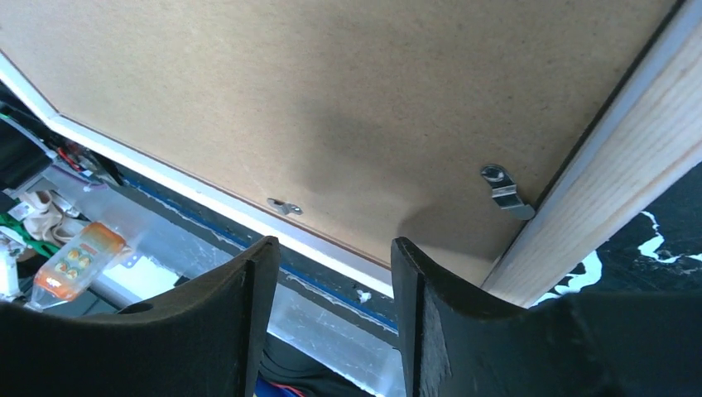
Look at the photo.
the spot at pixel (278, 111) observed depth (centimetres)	13.4
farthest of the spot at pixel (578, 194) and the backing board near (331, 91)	backing board near (331, 91)
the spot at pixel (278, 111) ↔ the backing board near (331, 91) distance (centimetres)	3.0
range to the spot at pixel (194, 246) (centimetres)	45.0
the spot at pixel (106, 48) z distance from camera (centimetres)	16.1
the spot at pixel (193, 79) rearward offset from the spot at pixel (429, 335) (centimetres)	6.5
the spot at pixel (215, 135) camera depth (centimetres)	17.0
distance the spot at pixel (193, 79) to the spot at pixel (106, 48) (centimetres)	5.4
